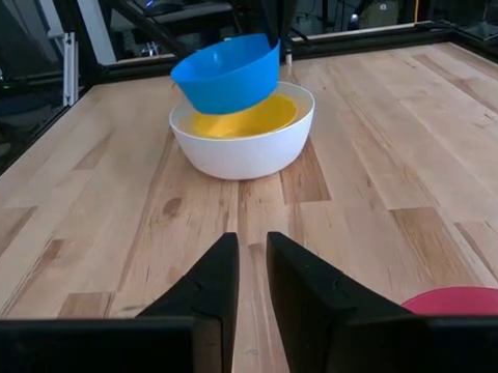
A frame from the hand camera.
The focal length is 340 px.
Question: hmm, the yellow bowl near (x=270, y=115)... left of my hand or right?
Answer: right

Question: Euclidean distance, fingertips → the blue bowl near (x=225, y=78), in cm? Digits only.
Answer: 23.3

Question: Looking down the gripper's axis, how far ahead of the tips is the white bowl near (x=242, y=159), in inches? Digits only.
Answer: 8.5

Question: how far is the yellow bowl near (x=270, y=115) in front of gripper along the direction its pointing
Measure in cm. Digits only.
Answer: 31.4

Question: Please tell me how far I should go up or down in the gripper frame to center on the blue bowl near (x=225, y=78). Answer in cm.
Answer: 4.2 up

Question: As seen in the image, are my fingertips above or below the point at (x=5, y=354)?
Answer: Above

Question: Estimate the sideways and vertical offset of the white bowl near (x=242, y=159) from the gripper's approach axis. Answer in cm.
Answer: 0.9 to the right, 3.2 down

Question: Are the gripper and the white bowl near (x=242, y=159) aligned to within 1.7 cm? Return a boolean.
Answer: False

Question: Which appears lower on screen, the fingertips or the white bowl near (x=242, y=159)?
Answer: The fingertips

